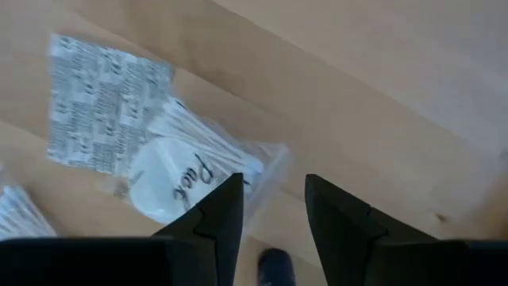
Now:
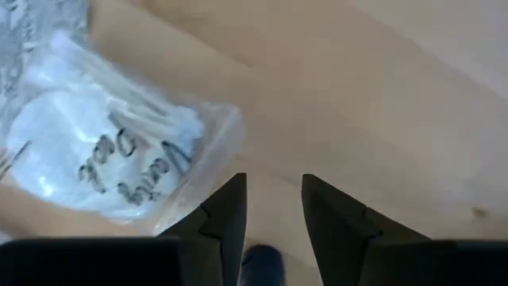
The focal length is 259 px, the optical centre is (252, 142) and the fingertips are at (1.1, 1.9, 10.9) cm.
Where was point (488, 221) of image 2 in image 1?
[448, 224]
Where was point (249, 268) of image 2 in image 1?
[263, 269]
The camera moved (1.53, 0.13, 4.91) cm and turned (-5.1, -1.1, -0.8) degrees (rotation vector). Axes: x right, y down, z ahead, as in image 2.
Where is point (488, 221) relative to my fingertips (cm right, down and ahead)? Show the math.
Same point in image 1: (448, 224)
Lens distortion: small
With the camera's turn undone = (448, 224) rotated by (5.1, 1.1, 0.8) degrees = (450, 203)
Shift in x = 450 - 488 = -38 px
Pixels from centre = 450 - 252 = 198 px
Depth = (focal length · move right - pixels from centre · move ahead) / shift = (259 · 1.53 - 198 · 4.91) / (-38) = (396.27 - 972.18) / (-38) = -575.91 / (-38) = 15.2 cm
Right of the camera ≈ 14.0 cm
Down from the camera ≈ 4.7 cm
From the fingertips = (right, down, depth) - fingertips = (14.0, 4.7, 15.2) - (1.1, 1.9, 10.9) = (12.9, 2.8, 4.3) cm
Is that point where the fingertips would close? no
